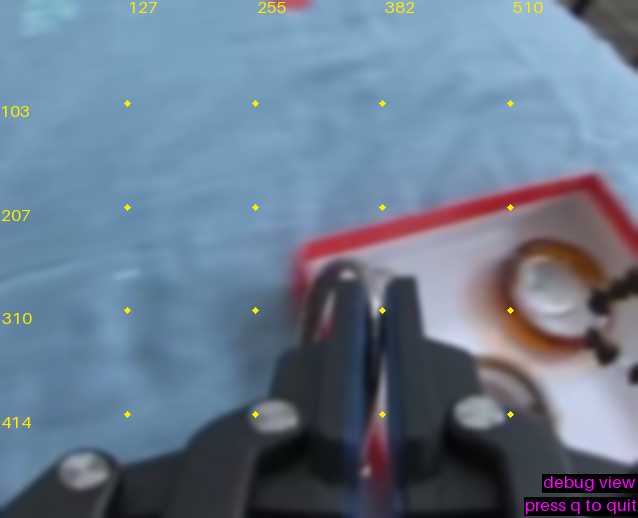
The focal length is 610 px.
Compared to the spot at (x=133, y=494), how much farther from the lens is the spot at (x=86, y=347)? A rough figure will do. 0.20m
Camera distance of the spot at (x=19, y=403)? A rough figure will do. 0.25m
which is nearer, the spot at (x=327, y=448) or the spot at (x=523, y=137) the spot at (x=327, y=448)
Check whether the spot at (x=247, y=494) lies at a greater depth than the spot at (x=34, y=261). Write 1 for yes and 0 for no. 0
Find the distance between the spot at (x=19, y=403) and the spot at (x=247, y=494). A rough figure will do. 0.23m
